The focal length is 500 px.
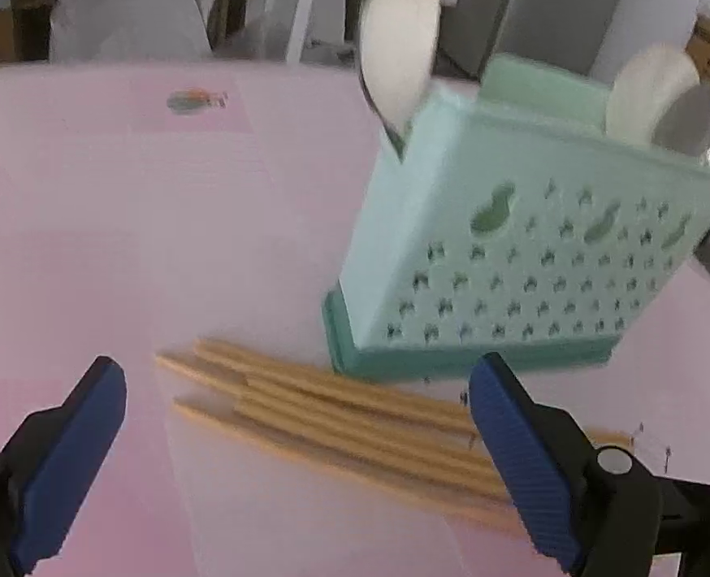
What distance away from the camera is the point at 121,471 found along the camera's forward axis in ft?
0.55

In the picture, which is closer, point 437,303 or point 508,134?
point 508,134

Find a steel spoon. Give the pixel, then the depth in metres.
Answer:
[695,122], 0.195 metres

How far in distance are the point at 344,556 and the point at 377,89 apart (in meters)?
0.17

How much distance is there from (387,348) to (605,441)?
0.14 m

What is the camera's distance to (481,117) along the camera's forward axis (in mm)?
140

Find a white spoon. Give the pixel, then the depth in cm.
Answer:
(642, 97), 20.6 cm

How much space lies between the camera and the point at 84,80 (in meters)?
0.35

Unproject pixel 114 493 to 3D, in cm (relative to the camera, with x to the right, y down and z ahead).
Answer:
(-8.7, 8.0, 16.1)

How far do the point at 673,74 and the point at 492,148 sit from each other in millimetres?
144

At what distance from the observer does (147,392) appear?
195mm

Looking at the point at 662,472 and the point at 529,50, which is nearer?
the point at 662,472

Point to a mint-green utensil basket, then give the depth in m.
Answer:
(533, 236), 0.186 m

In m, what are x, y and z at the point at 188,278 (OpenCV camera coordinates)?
(-0.085, -0.004, 0.245)

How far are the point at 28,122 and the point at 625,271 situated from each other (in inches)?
15.55

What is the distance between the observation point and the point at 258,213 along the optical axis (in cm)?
29.5

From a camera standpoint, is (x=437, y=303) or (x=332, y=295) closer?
(x=437, y=303)

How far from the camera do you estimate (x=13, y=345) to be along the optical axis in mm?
184

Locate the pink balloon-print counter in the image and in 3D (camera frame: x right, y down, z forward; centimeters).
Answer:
(54, 219), at (-16.8, -3.5, 24.2)

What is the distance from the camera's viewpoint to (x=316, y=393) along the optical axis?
0.22 meters

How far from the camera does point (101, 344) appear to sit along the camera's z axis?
202 millimetres
